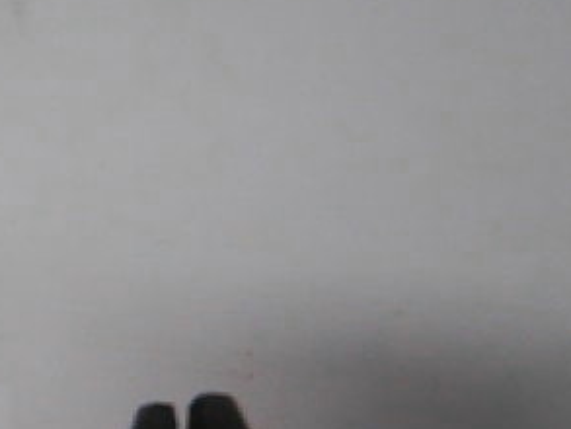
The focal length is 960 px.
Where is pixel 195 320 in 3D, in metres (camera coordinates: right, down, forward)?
(-0.025, 0.030, 0.272)

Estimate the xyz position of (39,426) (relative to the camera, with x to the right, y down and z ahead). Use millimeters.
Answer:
(-68, 59, 261)

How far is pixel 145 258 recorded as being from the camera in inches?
10.69

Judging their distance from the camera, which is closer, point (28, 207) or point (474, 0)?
point (28, 207)

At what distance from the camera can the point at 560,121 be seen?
29.6cm

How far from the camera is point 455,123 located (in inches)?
11.44

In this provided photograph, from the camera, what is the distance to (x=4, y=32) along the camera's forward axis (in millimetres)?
273

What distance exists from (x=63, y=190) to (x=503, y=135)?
0.428 ft

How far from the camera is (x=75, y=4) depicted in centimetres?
27.7

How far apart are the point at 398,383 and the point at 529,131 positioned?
84mm

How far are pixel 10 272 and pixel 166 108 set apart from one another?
0.065 meters

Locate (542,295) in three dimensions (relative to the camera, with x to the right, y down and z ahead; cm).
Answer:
(7.4, 2.3, 28.9)

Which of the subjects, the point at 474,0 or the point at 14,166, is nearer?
the point at 14,166

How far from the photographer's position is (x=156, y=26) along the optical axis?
280 mm

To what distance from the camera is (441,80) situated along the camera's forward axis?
292mm

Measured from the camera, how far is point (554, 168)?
29.4cm

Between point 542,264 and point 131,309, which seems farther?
point 542,264

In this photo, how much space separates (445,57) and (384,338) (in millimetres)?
85

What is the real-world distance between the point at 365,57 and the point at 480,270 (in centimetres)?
7.1

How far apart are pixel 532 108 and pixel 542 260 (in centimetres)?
4.5

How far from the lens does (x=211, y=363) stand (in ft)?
0.890
